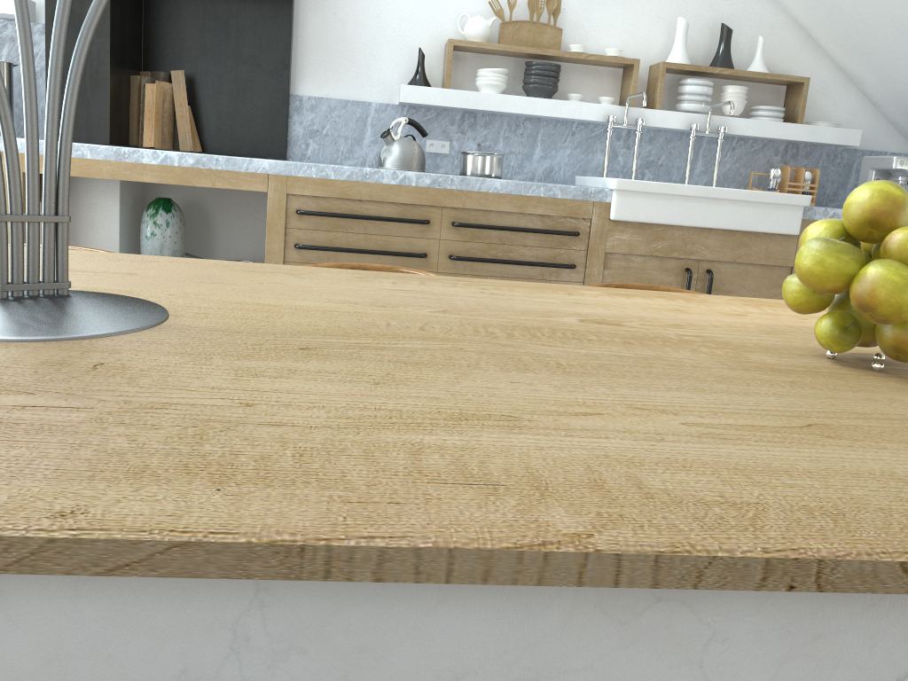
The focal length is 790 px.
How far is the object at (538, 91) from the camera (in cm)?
448.4
